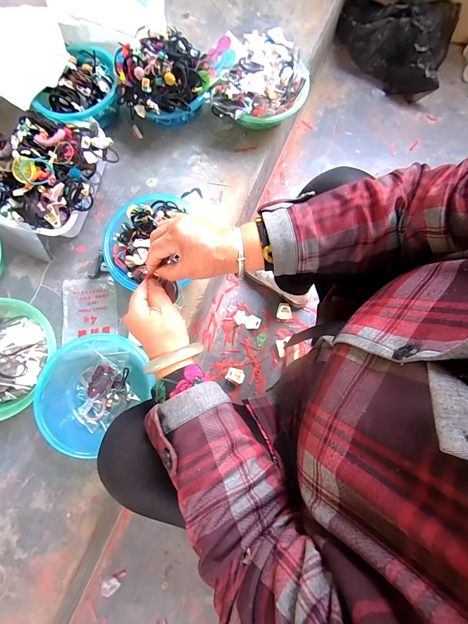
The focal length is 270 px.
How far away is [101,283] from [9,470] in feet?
1.392

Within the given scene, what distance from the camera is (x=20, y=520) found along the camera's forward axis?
1.748 ft

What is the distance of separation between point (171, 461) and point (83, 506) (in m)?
0.424

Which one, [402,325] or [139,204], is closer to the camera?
[402,325]

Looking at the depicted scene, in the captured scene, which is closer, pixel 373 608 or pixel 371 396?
pixel 373 608

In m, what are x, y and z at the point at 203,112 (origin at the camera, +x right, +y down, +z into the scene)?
(-0.083, -0.537, 0.725)

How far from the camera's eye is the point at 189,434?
0.280m

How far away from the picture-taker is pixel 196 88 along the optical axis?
2.092 ft

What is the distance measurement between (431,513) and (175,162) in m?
0.800

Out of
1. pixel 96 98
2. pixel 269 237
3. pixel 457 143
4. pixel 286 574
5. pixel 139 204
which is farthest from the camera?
pixel 457 143

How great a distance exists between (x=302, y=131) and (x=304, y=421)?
1041 millimetres

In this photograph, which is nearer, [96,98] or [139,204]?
[139,204]

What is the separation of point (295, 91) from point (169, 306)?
0.656 m

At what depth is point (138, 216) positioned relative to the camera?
23.79 inches

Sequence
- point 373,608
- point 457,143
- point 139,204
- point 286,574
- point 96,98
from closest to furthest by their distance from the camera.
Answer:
1. point 373,608
2. point 286,574
3. point 139,204
4. point 96,98
5. point 457,143

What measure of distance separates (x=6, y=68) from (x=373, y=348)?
1049mm

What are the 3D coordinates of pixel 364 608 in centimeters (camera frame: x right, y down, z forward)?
(6.8, 15.5, 14.3)

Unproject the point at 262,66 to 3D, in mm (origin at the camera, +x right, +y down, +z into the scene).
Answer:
(66, -575, 630)

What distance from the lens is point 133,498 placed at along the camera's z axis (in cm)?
31.7

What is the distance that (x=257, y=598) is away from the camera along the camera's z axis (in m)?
0.207

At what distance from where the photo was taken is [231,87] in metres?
0.633

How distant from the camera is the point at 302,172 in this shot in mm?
929

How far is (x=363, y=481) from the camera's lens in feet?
0.586
